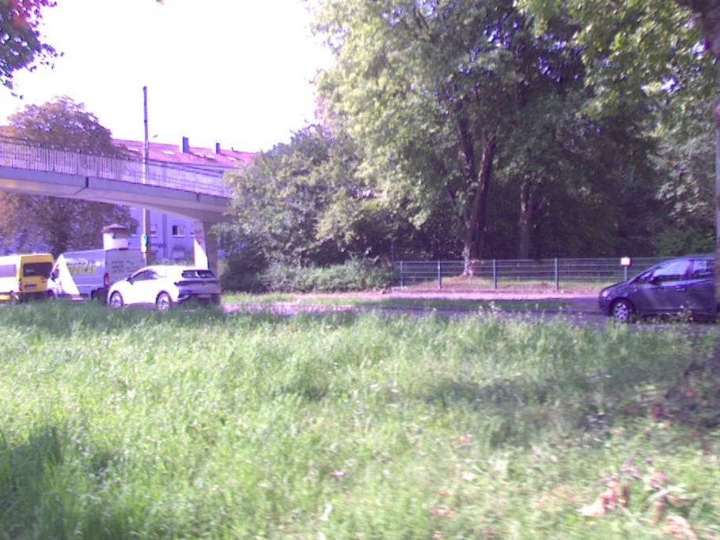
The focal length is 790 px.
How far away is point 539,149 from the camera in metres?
26.9

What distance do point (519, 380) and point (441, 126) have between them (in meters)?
22.5

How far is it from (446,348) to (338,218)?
2589 cm

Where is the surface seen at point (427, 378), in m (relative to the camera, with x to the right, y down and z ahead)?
(0.57, 0.89, 6.70)

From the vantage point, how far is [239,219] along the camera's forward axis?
38.9 metres

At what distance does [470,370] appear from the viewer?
21.9 feet

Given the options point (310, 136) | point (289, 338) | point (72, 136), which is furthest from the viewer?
point (72, 136)

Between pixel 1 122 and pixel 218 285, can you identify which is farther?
pixel 1 122

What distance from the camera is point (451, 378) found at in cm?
653

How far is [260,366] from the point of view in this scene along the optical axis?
7595 mm

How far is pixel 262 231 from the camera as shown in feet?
122

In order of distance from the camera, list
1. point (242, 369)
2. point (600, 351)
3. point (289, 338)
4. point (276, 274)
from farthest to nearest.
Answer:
point (276, 274), point (289, 338), point (600, 351), point (242, 369)

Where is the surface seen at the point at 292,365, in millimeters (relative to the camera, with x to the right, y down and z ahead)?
(-634, 871, 7455)

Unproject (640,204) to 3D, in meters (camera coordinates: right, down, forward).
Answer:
(16.87, -3.83, 47.57)

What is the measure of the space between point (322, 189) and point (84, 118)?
86.5ft

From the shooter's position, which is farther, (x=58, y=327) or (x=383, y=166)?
(x=383, y=166)

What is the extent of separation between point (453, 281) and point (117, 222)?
29.7 m

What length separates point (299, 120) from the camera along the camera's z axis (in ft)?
143

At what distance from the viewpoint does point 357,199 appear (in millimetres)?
38293

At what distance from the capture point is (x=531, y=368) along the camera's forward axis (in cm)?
680

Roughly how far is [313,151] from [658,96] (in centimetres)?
2026

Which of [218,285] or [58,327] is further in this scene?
[218,285]

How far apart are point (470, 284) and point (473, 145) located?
5979 millimetres
